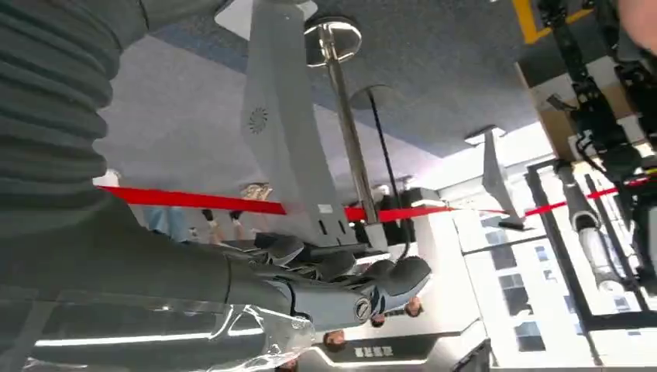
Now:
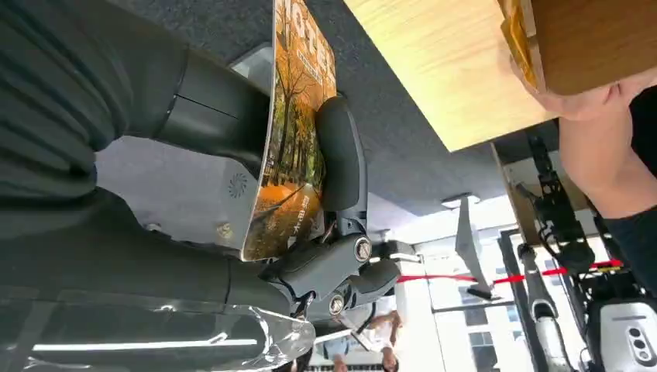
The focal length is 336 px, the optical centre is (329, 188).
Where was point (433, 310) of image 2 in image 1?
[463, 253]
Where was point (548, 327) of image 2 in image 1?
[591, 238]
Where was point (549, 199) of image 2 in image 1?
[586, 107]
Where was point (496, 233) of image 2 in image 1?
[523, 169]
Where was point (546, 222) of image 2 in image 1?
[584, 133]
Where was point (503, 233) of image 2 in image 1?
[530, 168]
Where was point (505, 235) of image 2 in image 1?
[532, 170]
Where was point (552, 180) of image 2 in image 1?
[588, 86]
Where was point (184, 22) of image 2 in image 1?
out of view
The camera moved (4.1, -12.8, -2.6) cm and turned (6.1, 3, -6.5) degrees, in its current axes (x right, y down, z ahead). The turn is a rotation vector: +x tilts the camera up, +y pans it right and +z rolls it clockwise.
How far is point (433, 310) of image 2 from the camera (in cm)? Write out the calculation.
Match in image 1: (463, 253)
Lens distortion: small
Without the rotation = (463, 253) rotated by (-6.1, -3, 6.5) degrees = (436, 303)
Disparity in y = 303 − 310 = -7 px, too small to triangulate
Depth ≈ 543.7 cm
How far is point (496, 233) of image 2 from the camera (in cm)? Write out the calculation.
Match in image 1: (523, 169)
Lens distortion: small
Without the rotation = (523, 169) rotated by (-6.1, -3, 6.5) degrees = (500, 225)
Disparity in y = 225 − 233 = -8 px, too small to triangulate
Depth ≈ 508.6 cm
